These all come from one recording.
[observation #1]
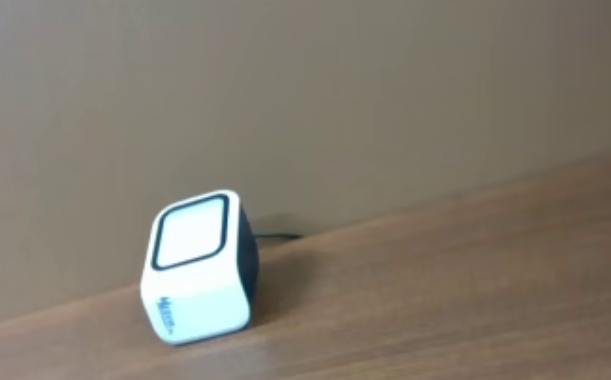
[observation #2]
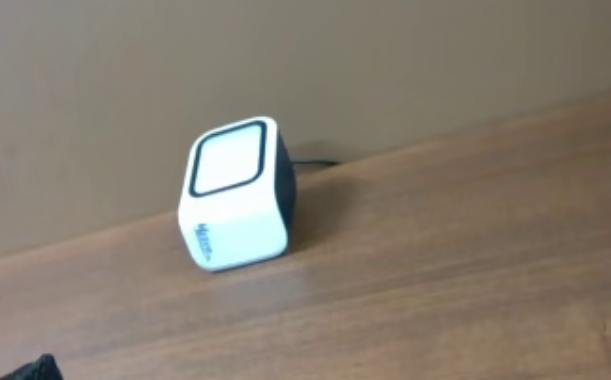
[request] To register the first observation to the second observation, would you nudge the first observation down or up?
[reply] Up
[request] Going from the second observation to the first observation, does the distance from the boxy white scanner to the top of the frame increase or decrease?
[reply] Increase
